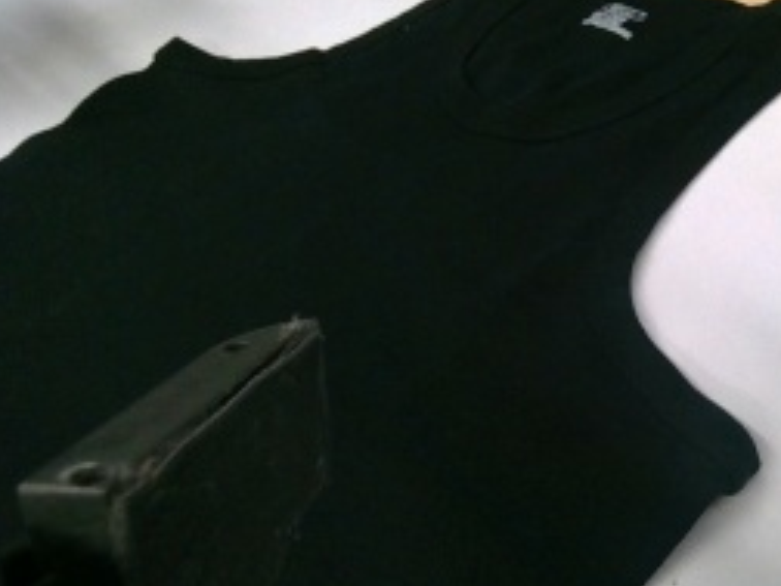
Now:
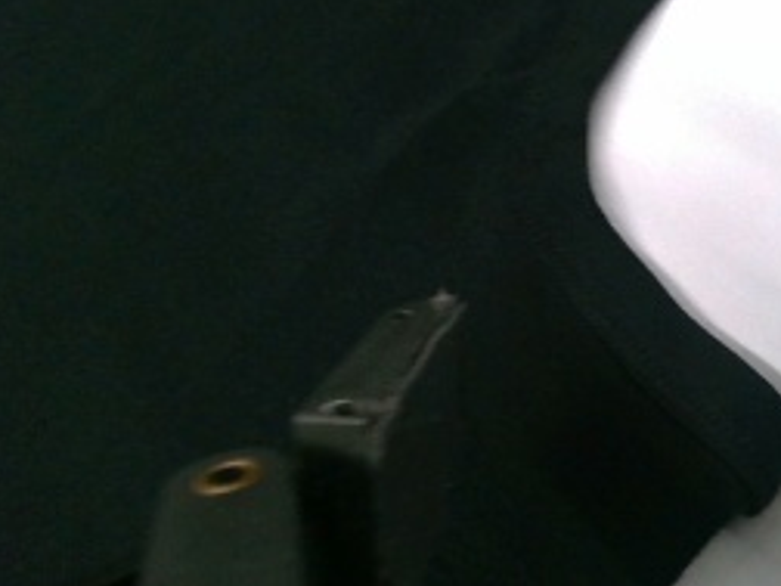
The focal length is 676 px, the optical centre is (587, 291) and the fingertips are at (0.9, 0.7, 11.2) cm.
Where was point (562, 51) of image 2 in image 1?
[614, 230]
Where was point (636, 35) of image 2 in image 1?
[659, 223]
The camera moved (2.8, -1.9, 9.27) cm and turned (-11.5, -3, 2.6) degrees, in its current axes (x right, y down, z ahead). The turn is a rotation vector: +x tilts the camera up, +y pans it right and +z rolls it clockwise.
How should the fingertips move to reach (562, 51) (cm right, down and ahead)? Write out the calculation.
In image 1: (614, 230)
Lens distortion: small
Without the rotation = (614, 230) rotated by (11.5, 3, -2.6) degrees = (645, 86)
Parallax in x = 645 - 562 = 83 px
Pixels from centre = 645 - 587 = 58 px
Depth = (focal length · move right - pixels from centre · move ahead) / parallax = (676 · 2.8 - 58 · 9.27) / 83 = (1892.8 - 537.66) / 83 = 1355.14 / 83 = 16.3 cm
Right of the camera = (x - centre x) · depth / focal length = (562 - 587) · 16.3 / 676 = -0.6 cm
Down from the camera = (y - centre y) · depth / focal length = (51 - 291) · 16.3 / 676 = -5.8 cm
From the fingertips = (right, down, depth) - fingertips = (-0.6, -5.8, 16.3) - (0.9, 0.7, 11.2) = (-1.5, -6.5, 5.1) cm
Between the fingers? no
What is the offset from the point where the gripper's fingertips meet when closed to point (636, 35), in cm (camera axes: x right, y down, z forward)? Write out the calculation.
In image 1: (659, 223)
Lens distortion: small
Without the rotation = (659, 223) rotated by (11.5, 3, -2.6) degrees = (692, 76)
Parallax in x = 692 - 636 = 56 px
Pixels from centre = 692 - 587 = 105 px
Depth = (focal length · move right - pixels from centre · move ahead) / parallax = (676 · 2.8 - 105 · 9.27) / 56 = (1892.8 - 973.35) / 56 = 919.45 / 56 = 16.4 cm
Right of the camera = (x - centre x) · depth / focal length = (636 - 587) · 16.4 / 676 = 1.2 cm
Down from the camera = (y - centre y) · depth / focal length = (35 - 291) · 16.4 / 676 = -6.2 cm
From the fingertips = (right, down, depth) - fingertips = (1.2, -6.2, 16.4) - (0.9, 0.7, 11.2) = (0.3, -6.9, 5.2) cm
Between the fingers? no
